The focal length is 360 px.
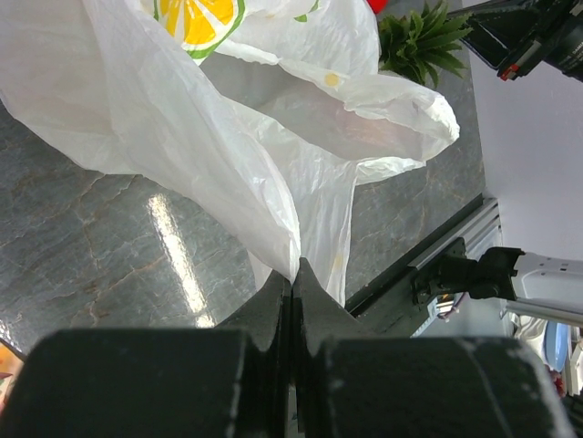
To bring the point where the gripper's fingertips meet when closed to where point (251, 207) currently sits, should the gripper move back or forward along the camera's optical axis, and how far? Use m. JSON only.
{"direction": "back", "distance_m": 0.024}

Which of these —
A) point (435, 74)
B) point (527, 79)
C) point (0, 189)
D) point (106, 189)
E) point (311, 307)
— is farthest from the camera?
point (527, 79)

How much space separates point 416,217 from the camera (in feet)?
2.156

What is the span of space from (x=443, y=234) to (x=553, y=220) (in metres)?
0.301

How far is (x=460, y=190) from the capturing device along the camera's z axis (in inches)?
30.00

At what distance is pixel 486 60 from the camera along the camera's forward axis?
38.5 cm

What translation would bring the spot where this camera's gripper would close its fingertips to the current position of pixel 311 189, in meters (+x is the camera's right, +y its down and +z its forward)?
(0.011, -0.038, 0.073)

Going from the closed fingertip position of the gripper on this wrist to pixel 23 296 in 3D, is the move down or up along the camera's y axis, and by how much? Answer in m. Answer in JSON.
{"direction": "down", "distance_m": 0.043}

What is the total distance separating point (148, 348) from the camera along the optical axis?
3.3cm

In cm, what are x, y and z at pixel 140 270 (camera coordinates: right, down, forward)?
(-15.2, 4.9, 34.7)

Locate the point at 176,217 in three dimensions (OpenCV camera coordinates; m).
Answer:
(-0.124, -0.003, 0.367)

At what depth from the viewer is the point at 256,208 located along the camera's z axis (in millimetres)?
124

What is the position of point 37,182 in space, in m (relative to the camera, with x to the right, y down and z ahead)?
(-0.213, -0.031, 0.291)

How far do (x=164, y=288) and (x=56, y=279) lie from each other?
9.5cm

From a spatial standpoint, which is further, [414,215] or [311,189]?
[414,215]

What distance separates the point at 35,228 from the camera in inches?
11.45

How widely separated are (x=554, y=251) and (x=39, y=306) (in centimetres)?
98.4

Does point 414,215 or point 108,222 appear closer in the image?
point 108,222

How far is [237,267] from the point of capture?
416mm

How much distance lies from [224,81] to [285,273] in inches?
10.80

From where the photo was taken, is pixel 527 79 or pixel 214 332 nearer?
pixel 214 332

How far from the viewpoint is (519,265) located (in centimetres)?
57.6

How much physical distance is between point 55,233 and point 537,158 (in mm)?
887

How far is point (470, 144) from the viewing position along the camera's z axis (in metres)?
0.784

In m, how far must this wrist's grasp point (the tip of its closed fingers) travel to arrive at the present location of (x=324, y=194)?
0.083

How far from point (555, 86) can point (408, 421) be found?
88.3 cm

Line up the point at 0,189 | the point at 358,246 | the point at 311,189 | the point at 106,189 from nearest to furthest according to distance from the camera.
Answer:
the point at 311,189 < the point at 0,189 < the point at 106,189 < the point at 358,246
